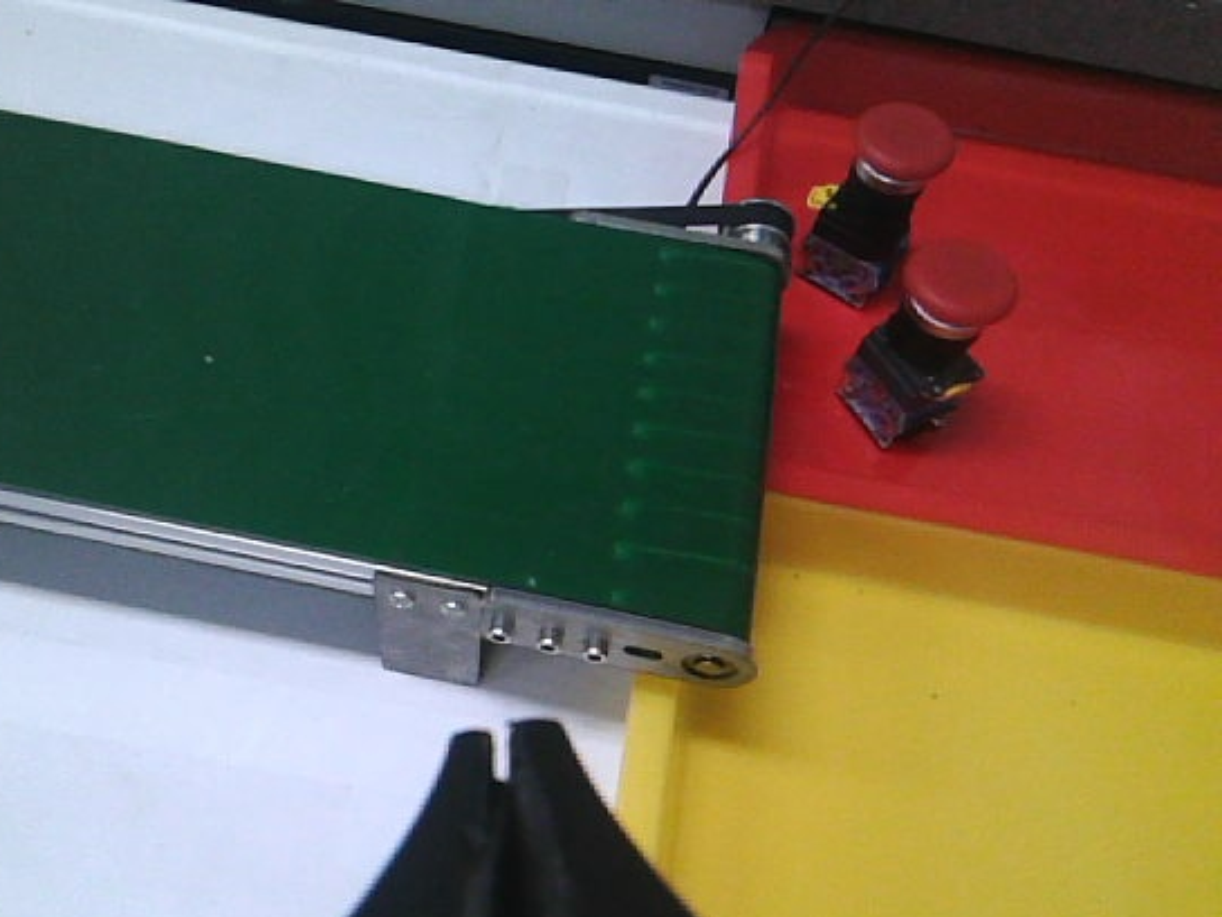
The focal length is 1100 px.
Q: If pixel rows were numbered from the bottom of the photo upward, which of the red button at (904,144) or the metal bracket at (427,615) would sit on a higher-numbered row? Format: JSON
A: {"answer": "the red button"}
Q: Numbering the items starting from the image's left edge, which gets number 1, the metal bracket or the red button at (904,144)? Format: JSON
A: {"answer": "the metal bracket"}
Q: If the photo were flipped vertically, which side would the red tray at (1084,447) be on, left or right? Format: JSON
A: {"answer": "right"}
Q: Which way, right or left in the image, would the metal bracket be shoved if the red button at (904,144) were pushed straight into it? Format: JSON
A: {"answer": "left"}
